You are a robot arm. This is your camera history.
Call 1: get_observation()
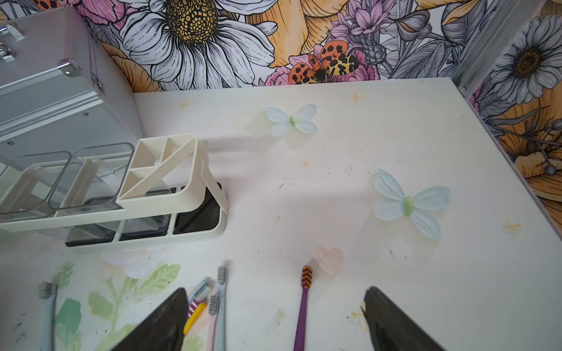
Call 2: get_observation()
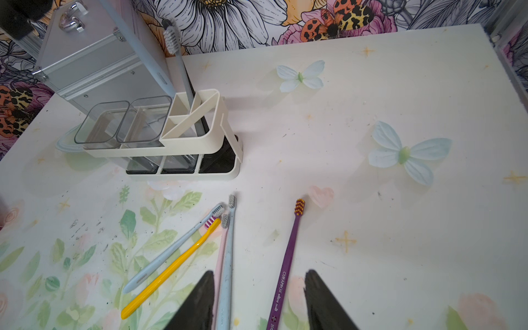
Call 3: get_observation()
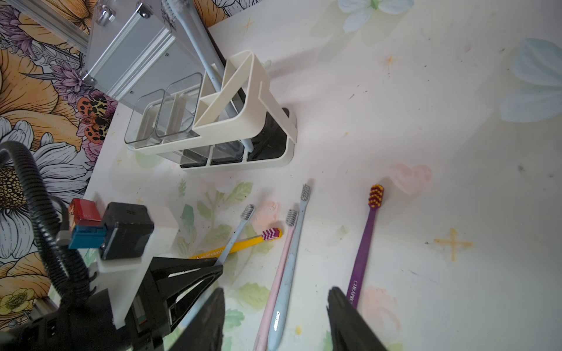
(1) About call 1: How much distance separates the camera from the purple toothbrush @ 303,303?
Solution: 23.4 cm.
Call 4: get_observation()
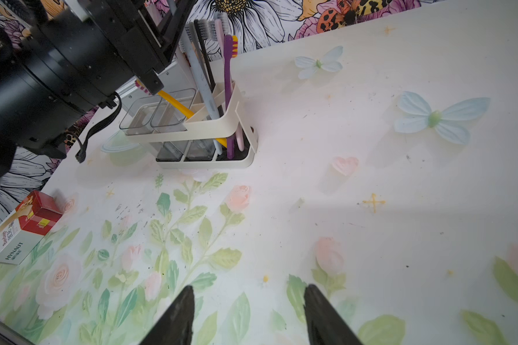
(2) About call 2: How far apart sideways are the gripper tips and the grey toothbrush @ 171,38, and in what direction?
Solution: Left: 9.6 cm.
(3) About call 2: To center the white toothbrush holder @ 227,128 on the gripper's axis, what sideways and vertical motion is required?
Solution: Left: 4.8 cm / up: 2.0 cm.
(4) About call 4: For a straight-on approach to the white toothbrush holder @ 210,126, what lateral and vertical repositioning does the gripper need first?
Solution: Left: 6.0 cm / up: 2.6 cm.
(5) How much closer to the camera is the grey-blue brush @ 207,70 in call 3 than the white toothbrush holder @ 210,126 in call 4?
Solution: 5.8 cm.
